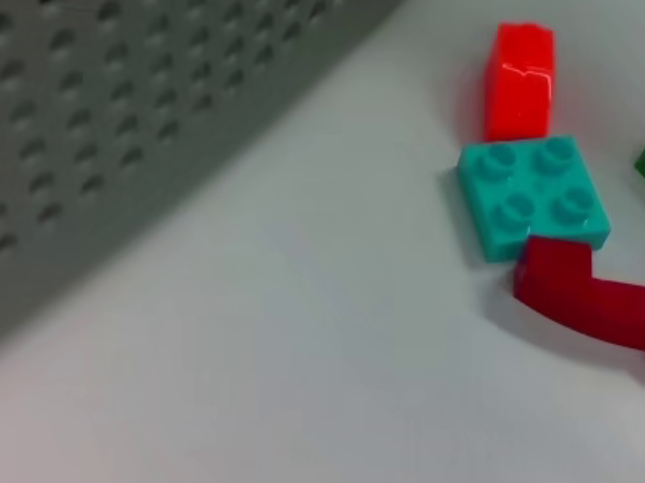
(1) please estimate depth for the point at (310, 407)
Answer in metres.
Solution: 0.222 metres
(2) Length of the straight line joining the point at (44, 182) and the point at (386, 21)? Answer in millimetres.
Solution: 132 millimetres
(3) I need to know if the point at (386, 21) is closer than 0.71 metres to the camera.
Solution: yes
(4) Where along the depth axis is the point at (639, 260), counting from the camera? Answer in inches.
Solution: 9.8 inches
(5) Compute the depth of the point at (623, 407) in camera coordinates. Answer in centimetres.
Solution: 22.7 centimetres
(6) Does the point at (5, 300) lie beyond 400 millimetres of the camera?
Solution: no
